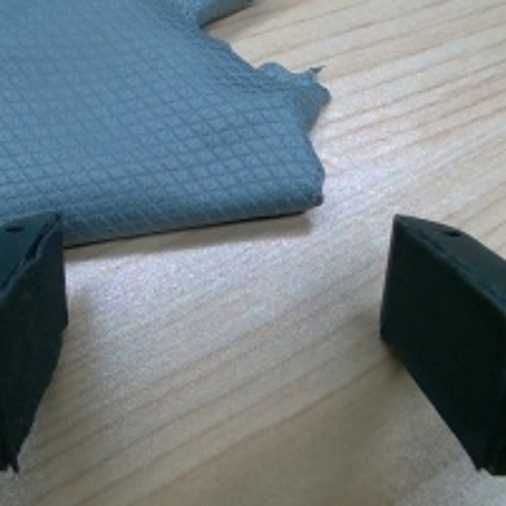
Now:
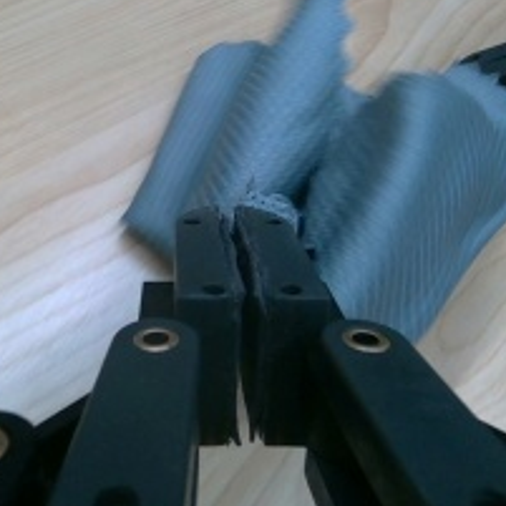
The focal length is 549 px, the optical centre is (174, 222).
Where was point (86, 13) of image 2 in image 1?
out of view
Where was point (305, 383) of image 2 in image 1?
on the gripper
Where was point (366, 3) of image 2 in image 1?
out of view
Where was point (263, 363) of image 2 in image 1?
on the gripper
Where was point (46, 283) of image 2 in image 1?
[360, 19]
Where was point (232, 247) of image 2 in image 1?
on the gripper
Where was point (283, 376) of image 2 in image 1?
on the gripper
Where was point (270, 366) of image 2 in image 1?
on the gripper
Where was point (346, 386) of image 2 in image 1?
on the gripper
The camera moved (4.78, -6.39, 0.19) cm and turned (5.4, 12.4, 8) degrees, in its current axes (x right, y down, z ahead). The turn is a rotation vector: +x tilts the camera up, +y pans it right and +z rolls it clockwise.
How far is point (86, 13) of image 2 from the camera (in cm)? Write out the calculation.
Match in image 1: out of view, so can't triangulate
Depth ≈ 24.3 cm
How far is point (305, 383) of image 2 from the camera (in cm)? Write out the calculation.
Match in image 1: it moves with the camera, so can't triangulate
Depth ≈ 7.9 cm
